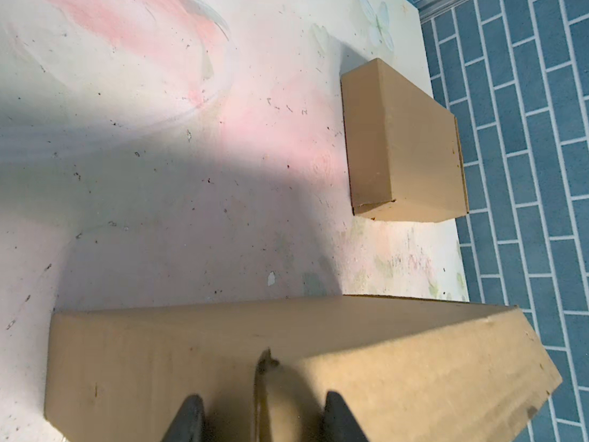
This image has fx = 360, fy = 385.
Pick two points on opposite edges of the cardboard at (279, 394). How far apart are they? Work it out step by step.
True span ≈ 29.5 cm
Opposite edges: (45, 394), (549, 394)
Span in pixels = 549 − 45 = 504 px
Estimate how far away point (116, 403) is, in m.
0.137
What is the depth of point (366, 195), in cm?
42.7
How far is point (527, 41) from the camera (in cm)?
68.0
